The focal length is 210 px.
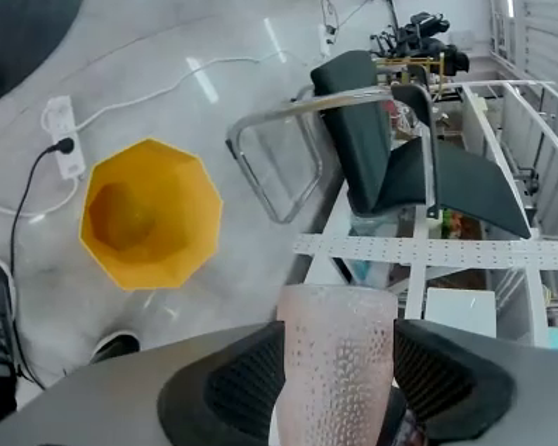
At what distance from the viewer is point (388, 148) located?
0.828 meters

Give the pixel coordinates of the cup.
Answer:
(336,374)

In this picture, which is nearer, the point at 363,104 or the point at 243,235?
the point at 363,104

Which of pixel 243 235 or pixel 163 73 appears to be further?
pixel 243 235

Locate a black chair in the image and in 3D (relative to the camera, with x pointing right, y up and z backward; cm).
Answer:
(373, 149), at (30.2, 24.6, -62.9)

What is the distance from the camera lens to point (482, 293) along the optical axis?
0.487 metres

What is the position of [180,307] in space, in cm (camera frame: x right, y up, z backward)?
(-31.0, -25.4, -63.5)

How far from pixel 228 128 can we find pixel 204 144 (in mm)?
116

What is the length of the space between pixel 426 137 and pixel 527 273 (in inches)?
24.54

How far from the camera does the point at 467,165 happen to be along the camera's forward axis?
59.4 cm

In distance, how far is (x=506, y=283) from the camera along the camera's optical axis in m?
0.590

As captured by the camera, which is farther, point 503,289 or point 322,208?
point 322,208

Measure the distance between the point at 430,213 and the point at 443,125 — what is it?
1356 millimetres

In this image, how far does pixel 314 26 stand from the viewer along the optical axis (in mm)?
1074

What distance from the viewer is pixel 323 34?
1120mm

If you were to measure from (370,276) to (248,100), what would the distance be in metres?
1.126

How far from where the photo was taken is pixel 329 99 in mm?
426

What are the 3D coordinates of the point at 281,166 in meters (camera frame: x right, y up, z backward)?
(0.007, 0.255, -0.959)

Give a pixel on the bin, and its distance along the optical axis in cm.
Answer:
[151, 210], 54.0 cm

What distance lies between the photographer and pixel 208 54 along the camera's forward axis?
0.629 metres
